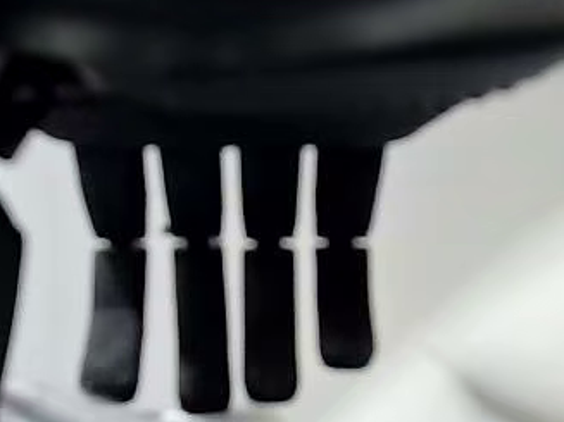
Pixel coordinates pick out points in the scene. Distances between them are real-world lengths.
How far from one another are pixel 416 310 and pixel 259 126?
52.5 cm

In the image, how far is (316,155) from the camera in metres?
0.108

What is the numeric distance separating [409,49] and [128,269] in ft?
0.250

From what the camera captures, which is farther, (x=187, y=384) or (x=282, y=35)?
(x=187, y=384)

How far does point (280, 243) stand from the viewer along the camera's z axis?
12.1cm

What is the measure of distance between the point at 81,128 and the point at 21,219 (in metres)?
0.539

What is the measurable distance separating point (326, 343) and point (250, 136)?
0.173 feet

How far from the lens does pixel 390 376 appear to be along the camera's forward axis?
1.657ft

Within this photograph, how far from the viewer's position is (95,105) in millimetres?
70

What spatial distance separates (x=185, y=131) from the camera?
0.082 metres

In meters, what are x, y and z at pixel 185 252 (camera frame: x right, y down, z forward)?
(-0.021, 0.009, 0.110)

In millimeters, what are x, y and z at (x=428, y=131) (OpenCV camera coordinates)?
(201, -107, 746)

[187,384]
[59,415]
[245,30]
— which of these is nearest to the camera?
[245,30]

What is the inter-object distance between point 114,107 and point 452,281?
0.580 meters

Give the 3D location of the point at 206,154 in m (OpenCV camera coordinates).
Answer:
(-0.014, -0.010, 0.097)

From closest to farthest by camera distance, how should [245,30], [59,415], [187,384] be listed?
[245,30] → [187,384] → [59,415]

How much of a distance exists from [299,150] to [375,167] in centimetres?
1.6

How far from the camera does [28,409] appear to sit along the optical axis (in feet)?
0.455

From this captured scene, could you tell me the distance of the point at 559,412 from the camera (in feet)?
1.304

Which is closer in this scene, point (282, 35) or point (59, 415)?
point (282, 35)

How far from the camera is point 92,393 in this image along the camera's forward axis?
10.1cm

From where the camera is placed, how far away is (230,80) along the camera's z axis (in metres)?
0.062
